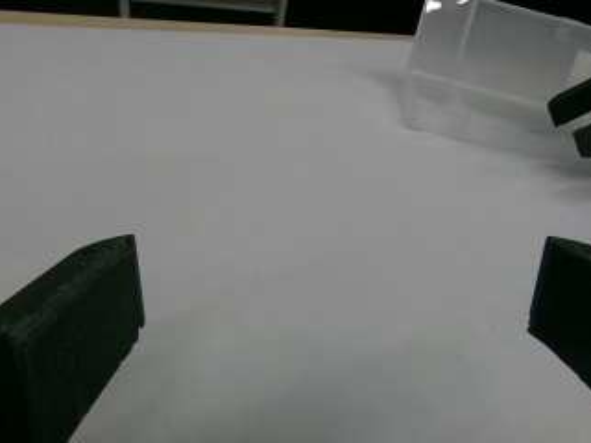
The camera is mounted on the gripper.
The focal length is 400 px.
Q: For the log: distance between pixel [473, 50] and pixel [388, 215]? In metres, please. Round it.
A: Straight line: 0.25 metres.
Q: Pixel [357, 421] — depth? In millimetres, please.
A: Roughly 136 millimetres.
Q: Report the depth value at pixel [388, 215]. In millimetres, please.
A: Somewhere near 229 millimetres.
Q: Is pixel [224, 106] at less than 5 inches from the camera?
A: no
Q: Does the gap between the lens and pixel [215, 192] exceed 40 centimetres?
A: no
